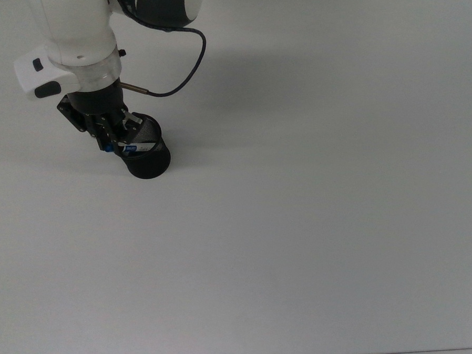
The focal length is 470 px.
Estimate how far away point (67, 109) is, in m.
0.723
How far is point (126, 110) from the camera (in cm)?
71.5
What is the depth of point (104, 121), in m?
0.708
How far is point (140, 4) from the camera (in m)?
0.584
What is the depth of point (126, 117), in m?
0.712
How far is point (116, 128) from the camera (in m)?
0.742
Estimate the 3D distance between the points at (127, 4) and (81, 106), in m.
0.166
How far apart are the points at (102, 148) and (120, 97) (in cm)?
14.5
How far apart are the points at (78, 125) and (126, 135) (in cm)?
8.3
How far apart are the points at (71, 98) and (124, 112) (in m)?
0.080
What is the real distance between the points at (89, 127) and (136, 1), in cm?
24.6
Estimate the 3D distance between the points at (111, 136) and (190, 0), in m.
0.279
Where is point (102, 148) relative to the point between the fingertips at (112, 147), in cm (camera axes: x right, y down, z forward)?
-1.3, 0.3, -0.9
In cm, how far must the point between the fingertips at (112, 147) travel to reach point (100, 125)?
4.8
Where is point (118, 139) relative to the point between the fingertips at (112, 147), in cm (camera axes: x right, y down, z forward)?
2.6, -1.0, -4.3
